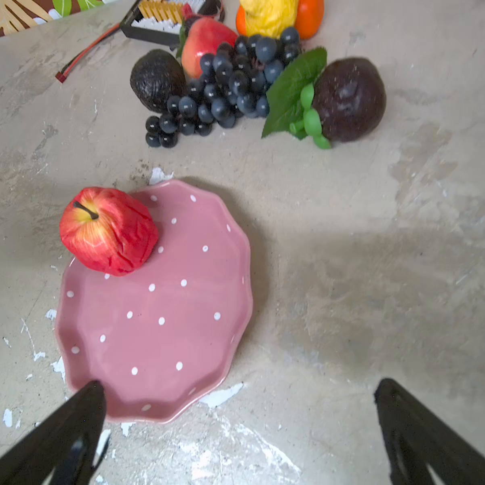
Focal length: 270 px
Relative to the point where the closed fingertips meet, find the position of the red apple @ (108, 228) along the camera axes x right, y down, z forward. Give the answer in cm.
-9.9, -6.1, 11.3
